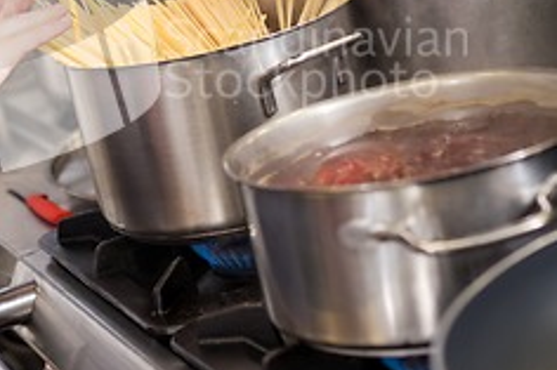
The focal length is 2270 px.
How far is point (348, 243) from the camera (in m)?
1.643
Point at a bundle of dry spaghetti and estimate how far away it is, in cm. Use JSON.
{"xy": [182, 20], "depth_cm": 214.9}
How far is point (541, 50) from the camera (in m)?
1.956
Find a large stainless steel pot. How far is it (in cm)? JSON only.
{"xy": [197, 123], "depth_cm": 195.7}
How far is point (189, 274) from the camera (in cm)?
200.9
